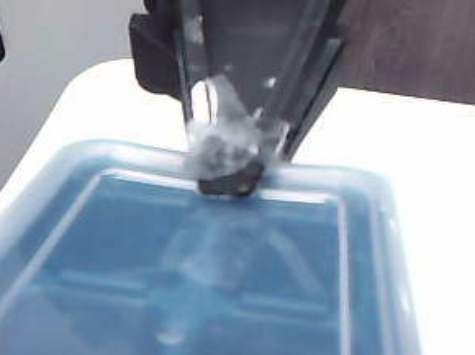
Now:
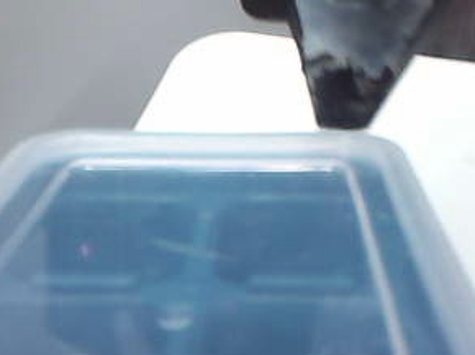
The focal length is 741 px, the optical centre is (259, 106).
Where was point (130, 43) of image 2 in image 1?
[24, 68]
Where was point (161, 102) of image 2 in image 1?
[51, 124]
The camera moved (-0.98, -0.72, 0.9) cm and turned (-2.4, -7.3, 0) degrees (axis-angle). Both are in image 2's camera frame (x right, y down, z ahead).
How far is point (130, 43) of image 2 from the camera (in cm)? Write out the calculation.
In image 1: (24, 68)
Lens distortion: small
With the camera's turn undone = (24, 68) rotated by (2.4, 7.3, 0) degrees = (124, 38)
Shift in x = 124 - 130 = -6 px, too small to triangulate
Depth by eye ~ 108.3 cm
